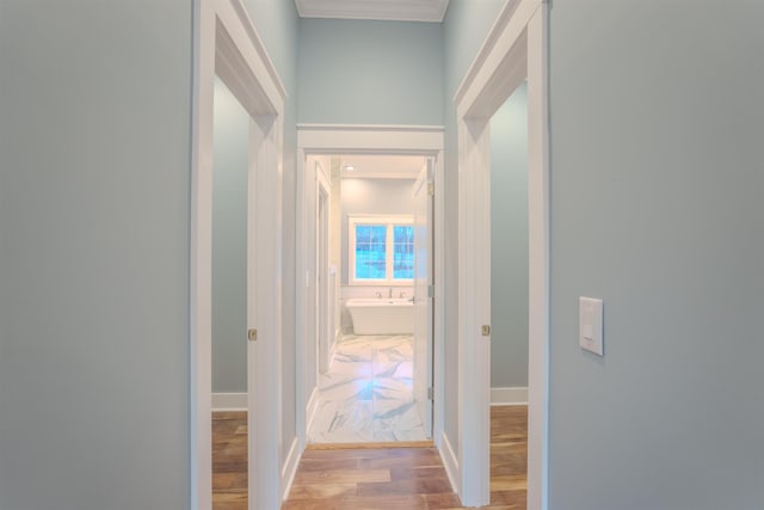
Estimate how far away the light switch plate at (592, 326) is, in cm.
82.0
